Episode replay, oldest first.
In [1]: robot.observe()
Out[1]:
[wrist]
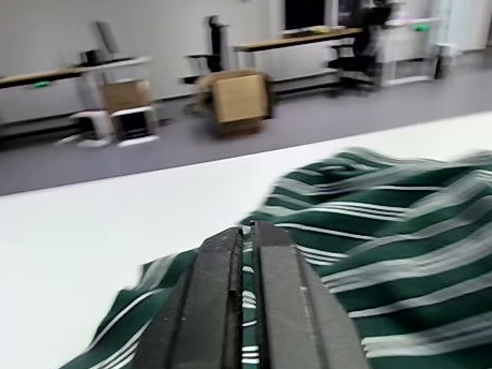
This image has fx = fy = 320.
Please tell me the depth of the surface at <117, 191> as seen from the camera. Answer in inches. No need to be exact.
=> about 16 inches
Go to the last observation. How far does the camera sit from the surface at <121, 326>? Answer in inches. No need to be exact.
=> about 8 inches
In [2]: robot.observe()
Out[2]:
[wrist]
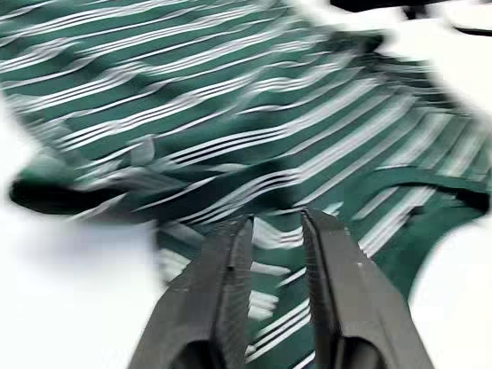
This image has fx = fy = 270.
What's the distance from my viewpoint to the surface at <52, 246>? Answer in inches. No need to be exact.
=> about 6 inches
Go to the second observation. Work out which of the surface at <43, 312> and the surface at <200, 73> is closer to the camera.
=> the surface at <43, 312>
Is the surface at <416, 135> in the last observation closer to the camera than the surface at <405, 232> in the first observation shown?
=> no
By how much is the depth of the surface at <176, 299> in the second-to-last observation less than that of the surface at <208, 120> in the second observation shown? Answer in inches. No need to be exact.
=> 6 inches
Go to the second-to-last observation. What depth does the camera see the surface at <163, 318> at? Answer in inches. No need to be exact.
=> about 2 inches
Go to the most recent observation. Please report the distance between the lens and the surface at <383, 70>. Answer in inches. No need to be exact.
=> about 12 inches
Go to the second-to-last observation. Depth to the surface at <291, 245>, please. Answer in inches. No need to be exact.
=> about 3 inches
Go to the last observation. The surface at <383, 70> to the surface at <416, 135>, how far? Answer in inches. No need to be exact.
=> about 4 inches
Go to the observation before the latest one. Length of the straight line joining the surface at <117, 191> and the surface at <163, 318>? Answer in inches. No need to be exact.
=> about 15 inches
